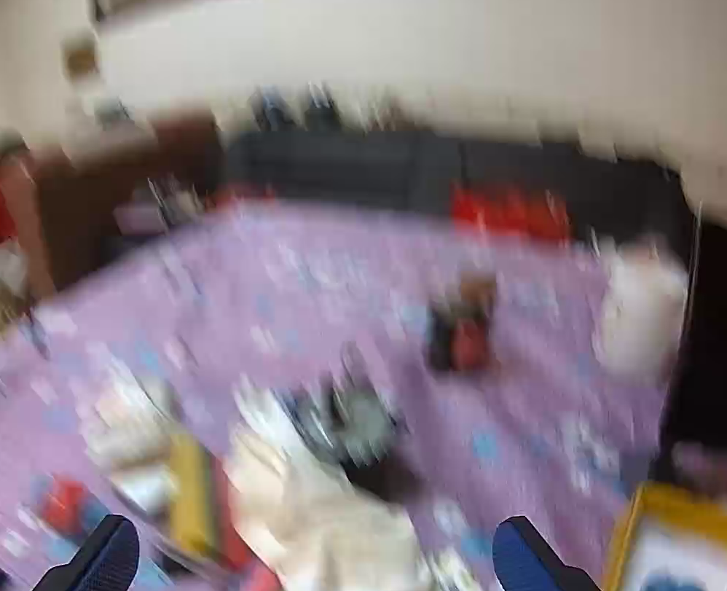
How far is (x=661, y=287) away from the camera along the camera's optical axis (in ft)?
1.196

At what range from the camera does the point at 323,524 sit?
194 mm

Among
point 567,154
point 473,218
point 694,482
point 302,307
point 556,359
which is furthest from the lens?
point 567,154

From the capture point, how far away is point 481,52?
4.886 ft

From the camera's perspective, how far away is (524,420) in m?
0.339

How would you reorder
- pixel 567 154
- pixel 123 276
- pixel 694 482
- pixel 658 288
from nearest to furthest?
1. pixel 694 482
2. pixel 658 288
3. pixel 123 276
4. pixel 567 154

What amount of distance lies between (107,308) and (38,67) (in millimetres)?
2737

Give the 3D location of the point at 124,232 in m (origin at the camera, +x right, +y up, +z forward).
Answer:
(-0.827, 0.259, 1.421)

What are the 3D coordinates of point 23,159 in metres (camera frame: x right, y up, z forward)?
(-1.041, 0.506, 1.084)

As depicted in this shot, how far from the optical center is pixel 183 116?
5.618 feet

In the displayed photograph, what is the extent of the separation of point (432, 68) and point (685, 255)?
3.692 ft

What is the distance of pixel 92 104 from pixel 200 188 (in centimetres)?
109.3

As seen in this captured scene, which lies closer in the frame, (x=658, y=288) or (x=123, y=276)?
(x=658, y=288)

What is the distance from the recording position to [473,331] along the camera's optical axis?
37.1 cm

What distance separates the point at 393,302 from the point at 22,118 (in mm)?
3149

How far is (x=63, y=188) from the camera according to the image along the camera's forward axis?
121.4 centimetres

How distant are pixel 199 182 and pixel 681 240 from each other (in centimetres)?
187.8

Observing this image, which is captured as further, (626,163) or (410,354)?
(626,163)

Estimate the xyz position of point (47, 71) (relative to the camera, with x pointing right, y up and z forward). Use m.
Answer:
(-1.835, 1.534, 2.017)

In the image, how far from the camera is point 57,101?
2.108 metres

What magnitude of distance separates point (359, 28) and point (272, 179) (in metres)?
0.728

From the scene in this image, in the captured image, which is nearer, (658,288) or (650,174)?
(658,288)

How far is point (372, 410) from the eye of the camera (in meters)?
0.274
